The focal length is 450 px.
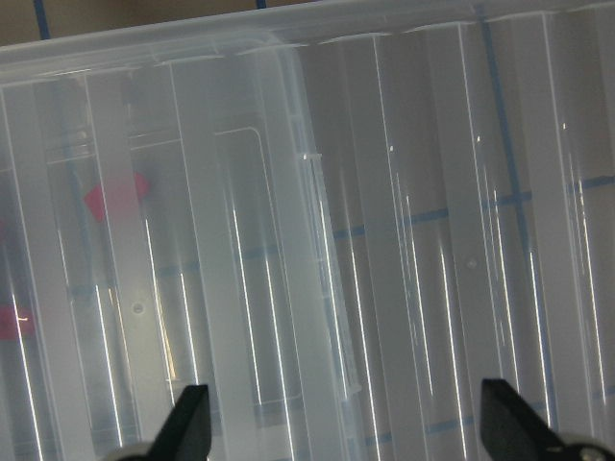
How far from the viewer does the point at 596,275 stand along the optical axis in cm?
50.8

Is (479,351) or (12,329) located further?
(479,351)

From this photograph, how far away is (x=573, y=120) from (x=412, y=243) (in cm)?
22.7

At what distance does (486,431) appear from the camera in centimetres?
14.1

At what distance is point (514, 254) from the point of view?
0.51 meters

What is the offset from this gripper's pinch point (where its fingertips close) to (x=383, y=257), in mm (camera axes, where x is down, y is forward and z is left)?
(-27, 346, -72)

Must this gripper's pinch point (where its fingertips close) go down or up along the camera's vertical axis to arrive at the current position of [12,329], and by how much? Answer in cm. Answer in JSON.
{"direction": "down", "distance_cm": 3.7}

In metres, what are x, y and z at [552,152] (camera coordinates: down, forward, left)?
(-0.088, 0.502, -0.273)

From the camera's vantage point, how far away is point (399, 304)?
0.51 m

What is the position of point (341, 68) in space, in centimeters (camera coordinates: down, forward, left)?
(-18.0, 49.7, -3.6)

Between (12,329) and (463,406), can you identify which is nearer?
(12,329)

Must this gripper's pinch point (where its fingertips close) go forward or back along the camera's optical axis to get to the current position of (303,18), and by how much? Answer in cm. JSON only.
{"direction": "forward", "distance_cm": 17.2}

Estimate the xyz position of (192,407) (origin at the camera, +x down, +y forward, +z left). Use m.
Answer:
(0.051, 0.128, 0.034)

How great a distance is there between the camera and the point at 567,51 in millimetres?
498

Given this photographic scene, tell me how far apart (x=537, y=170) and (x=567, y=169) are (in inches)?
1.34

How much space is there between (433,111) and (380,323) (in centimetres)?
24.6

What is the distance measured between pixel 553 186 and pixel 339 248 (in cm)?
25.1

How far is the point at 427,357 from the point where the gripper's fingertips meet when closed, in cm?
38.2

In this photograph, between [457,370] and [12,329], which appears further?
[457,370]

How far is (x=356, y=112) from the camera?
49.9cm

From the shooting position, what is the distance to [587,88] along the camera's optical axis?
500 mm

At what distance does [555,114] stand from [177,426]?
0.53 metres

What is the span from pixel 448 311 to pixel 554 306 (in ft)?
0.40

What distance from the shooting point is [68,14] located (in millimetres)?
491

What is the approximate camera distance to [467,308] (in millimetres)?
509
